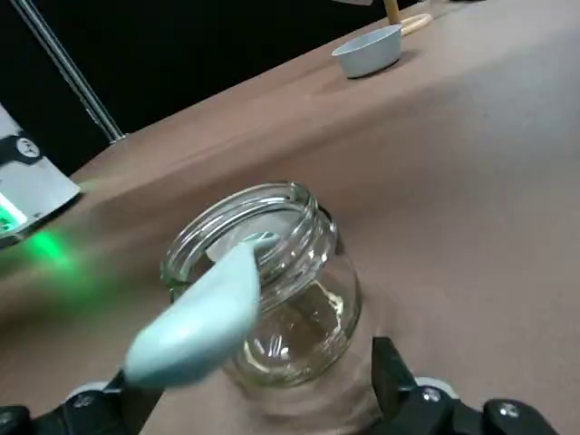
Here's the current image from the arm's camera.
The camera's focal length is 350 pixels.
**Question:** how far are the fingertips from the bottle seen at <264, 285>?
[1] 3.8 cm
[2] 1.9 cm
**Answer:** 1

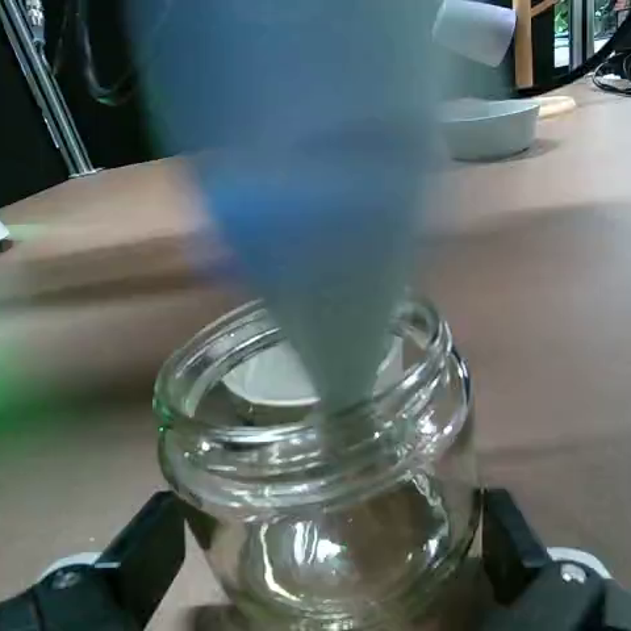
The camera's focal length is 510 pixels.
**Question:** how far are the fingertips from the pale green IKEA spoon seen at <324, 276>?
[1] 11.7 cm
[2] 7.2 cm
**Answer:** 2

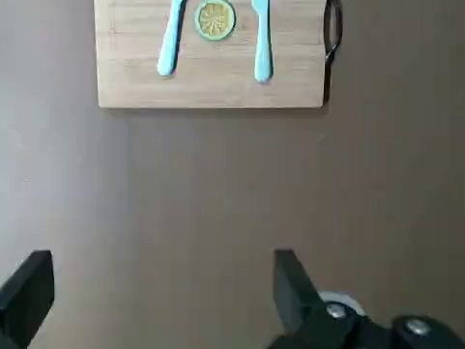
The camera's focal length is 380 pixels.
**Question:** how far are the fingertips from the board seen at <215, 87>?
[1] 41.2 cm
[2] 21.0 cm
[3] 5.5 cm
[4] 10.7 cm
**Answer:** 1

